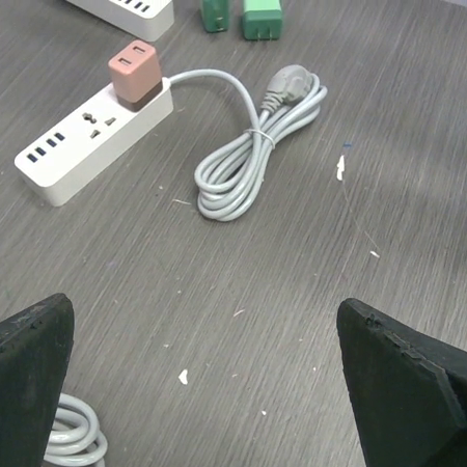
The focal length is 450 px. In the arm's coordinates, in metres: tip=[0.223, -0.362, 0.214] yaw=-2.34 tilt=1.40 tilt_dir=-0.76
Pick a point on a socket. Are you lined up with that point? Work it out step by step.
Socket: pixel (73, 153)
Spot straight below the gripper: (218, 414)
Error right in the picture ≈ -0.123 m
Error up in the picture ≈ 0.209 m
Picture right, in the arm's axes = (cos(yaw), sin(yaw)) = (cos(-2.34), sin(-2.34)) = (-0.696, -0.718)
Picture up, in the arm's axes = (-sin(yaw), cos(yaw)) = (0.718, -0.696)
Move = error right × picture right + error up × picture up = -0.123 × (-0.696, -0.718) + 0.209 × (0.718, -0.696) = (0.236, -0.057) m
Goal = tip + move = (0.223, -0.362) + (0.236, -0.057) = (0.459, -0.419) m
Distance to move = √(0.236² + (-0.057)²) = 0.243 m
Lined up (within 0.02 m)? 0.243 ≥ 0.02, so no
